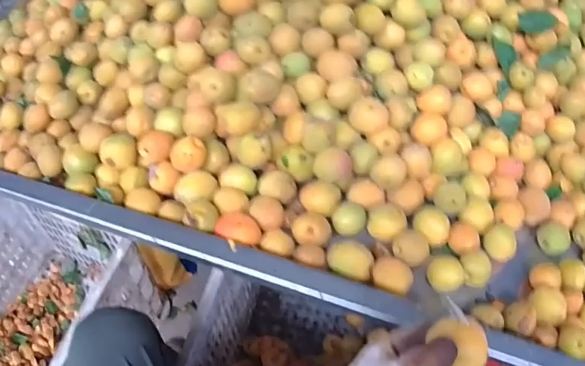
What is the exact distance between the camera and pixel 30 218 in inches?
33.94

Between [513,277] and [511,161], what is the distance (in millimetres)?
154

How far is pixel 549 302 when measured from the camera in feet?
1.42

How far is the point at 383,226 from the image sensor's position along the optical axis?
503mm

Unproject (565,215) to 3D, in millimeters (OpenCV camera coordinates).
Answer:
(348, 24, 524)

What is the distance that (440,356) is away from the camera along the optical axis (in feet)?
0.84

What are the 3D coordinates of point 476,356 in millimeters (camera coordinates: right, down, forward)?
(120, 108, 269)

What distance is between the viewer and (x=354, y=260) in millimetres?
466

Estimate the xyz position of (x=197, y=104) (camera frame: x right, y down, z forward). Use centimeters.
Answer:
(-11.2, -9.7, 54.4)

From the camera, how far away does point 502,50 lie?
1.935ft

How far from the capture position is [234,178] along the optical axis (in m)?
0.54

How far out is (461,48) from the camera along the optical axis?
594 mm

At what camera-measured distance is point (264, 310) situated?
895 mm
